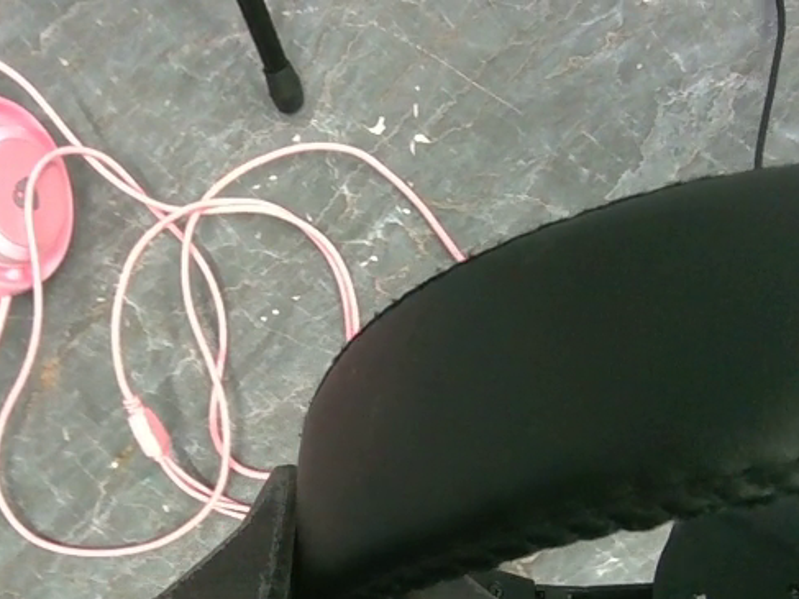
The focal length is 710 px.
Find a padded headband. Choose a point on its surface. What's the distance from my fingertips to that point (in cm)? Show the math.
Where the fingertips would meet: pixel (328, 484), depth ≈ 14.9 cm
Padded headband: pixel (734, 343), depth ≈ 6.0 cm
Ahead = object depth - fingertip depth = 6.0 - 14.9 = -8.9 cm
Right of the fingertips ≈ 3.6 cm
Down from the fingertips ≈ -2.3 cm
Straight-line distance = sqrt(ahead^2 + right^2 + down^2) = sqrt((-8.9)^2 + 3.6^2 + (-2.3)^2) = 9.9 cm
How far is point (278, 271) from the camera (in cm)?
39.1
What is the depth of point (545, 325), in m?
0.070
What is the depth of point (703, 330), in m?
0.062
